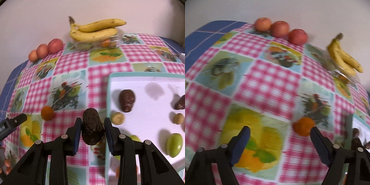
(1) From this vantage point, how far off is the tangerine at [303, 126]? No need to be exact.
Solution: 6 inches.
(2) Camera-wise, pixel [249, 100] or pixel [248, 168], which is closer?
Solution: Pixel [248, 168].
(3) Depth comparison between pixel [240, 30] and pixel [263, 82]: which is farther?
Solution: Pixel [240, 30].
